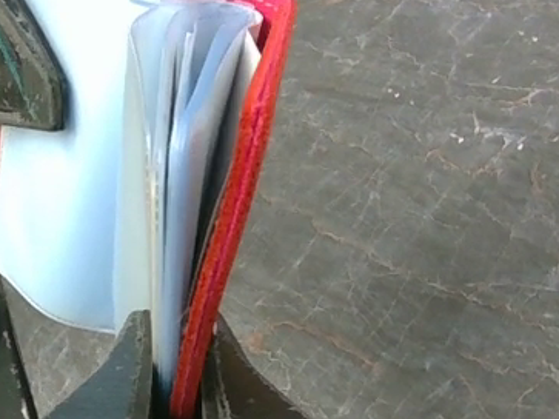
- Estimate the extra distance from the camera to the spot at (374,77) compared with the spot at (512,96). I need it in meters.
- 0.061 m.
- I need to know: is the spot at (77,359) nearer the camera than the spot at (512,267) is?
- No.
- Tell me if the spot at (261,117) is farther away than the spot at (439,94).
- No.
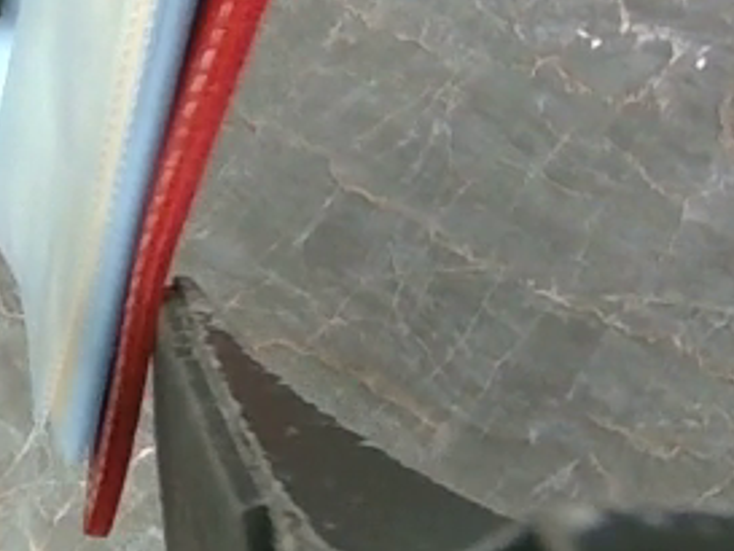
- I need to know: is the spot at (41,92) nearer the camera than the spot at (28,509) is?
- Yes.
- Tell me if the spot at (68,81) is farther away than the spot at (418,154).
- No.
